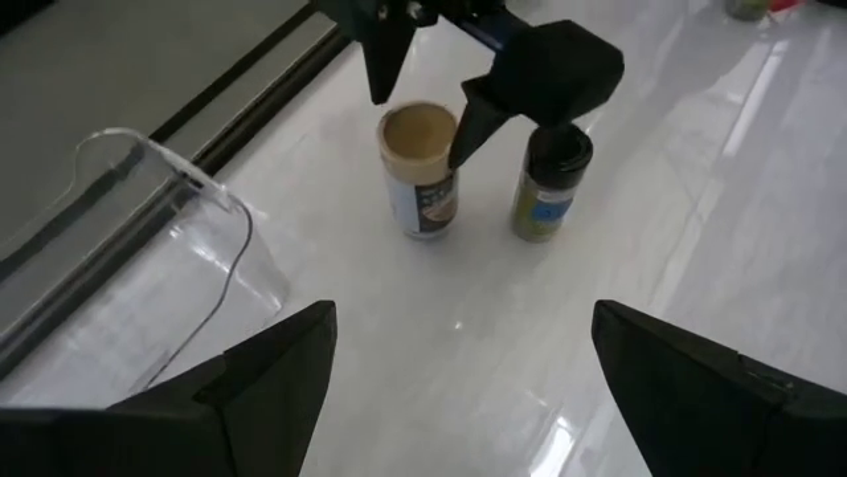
Give your best guess for how wide the tan-lidded jar near (416, 131) is. Use cm. Leave out the unit.
=> 4
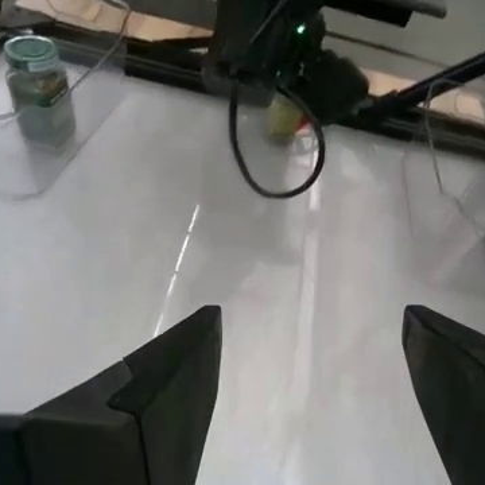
Give your best guess for how wide the green-lidded spice jar near (38, 85) is. Use cm. Leave out the unit.
=> 5
